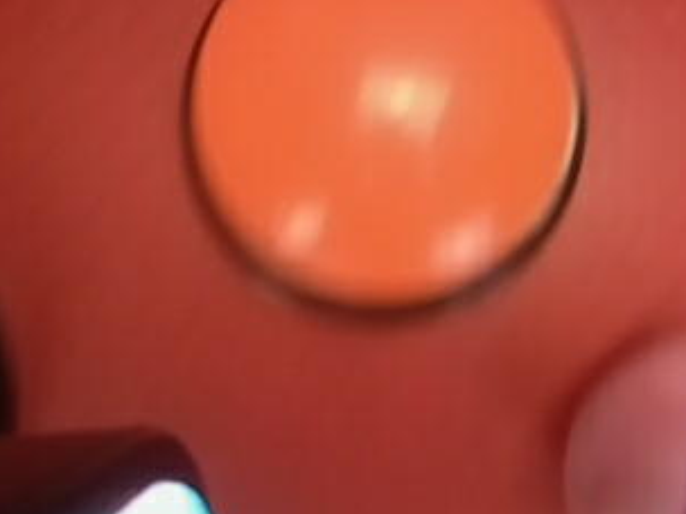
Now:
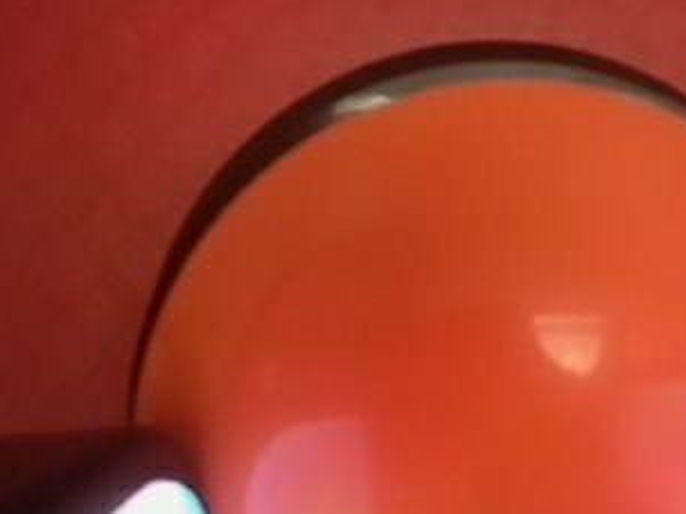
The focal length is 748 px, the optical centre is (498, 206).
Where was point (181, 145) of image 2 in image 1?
out of view
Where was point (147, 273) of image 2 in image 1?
[183, 49]
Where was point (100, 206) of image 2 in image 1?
[156, 8]
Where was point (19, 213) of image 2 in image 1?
[105, 10]
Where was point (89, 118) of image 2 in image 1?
out of view
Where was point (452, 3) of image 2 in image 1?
out of view
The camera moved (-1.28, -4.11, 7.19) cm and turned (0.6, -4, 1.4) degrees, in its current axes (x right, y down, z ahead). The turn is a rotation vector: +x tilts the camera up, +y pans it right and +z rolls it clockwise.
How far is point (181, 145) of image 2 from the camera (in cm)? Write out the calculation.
Match in image 1: out of view, so can't triangulate
Depth by eye ≈ 9.9 cm
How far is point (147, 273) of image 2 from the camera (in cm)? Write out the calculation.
Match in image 1: (183, 49)
Lens distortion: small
Without the rotation = (183, 49) rotated by (-0.6, 4, -1.4) degrees = (240, 68)
Shift in y = 68 - 273 = -205 px
Pixels from centre = 68 - 206 = -138 px
Depth = (focal length · move down - pixels from centre · move ahead) / shift = (748 · (-4.11) - (-138) · 7.19) / (-205) = (-3074.28 - (-992.22)) / (-205) = -2082.06 / (-205) = 10.2 cm
